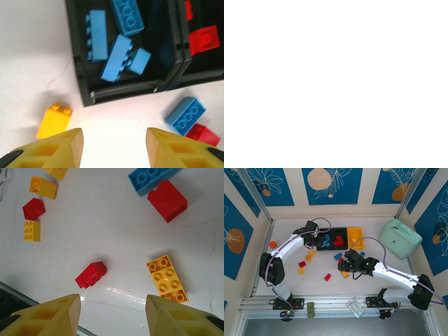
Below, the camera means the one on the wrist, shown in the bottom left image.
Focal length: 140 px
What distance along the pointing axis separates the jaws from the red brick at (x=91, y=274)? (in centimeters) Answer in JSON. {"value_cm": 11.3}
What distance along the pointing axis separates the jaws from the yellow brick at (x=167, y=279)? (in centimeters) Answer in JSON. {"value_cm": 7.7}
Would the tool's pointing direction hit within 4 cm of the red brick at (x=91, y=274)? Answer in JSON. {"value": false}
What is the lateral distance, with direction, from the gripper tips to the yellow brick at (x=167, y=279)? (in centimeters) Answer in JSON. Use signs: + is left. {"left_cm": -7.2}
